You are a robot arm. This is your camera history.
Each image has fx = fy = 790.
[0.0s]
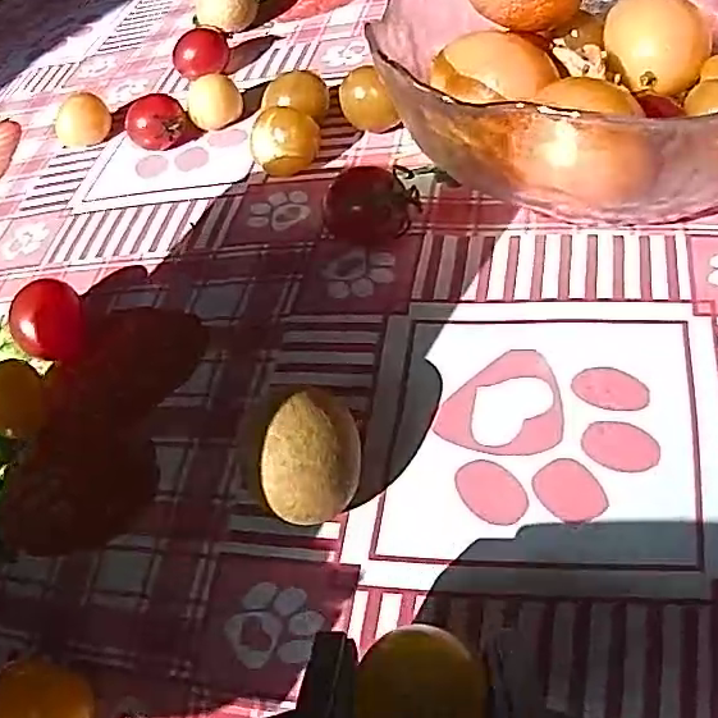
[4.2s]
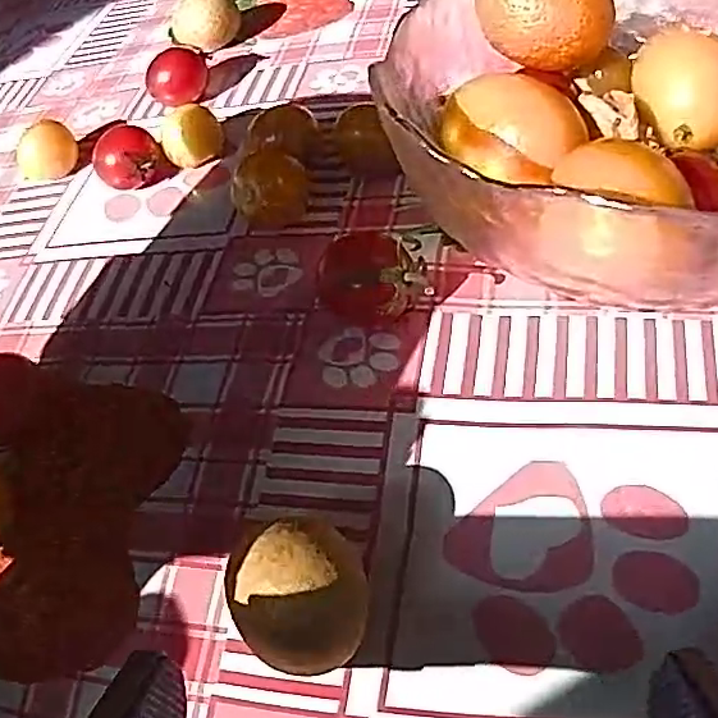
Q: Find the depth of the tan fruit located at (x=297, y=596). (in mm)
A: 126 millimetres.
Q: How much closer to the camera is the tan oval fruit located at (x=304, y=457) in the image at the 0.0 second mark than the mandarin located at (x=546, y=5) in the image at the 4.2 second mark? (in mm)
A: 24 millimetres.
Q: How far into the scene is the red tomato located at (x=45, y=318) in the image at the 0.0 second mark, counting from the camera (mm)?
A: 193 millimetres.
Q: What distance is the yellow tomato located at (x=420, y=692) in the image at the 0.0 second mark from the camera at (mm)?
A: 105 millimetres.
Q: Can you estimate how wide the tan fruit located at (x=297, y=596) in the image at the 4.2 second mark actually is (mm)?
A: 24 millimetres.
